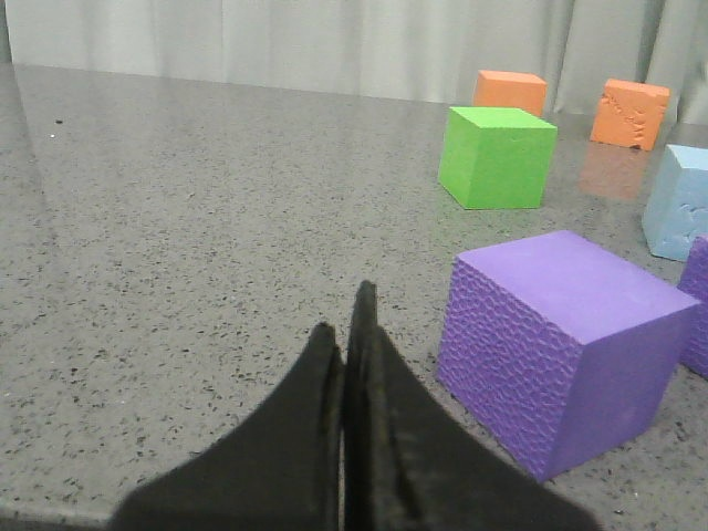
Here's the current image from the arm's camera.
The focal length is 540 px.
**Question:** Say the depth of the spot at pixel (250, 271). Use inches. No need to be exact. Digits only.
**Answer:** 12

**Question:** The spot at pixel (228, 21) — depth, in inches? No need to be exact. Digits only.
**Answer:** 28

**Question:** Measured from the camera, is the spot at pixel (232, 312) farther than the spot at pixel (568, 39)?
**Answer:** no

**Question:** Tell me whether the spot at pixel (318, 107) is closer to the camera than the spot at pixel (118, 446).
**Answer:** no

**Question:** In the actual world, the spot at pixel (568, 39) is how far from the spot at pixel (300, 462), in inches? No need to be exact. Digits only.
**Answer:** 29

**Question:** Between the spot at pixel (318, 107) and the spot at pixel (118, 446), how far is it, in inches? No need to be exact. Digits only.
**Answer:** 20

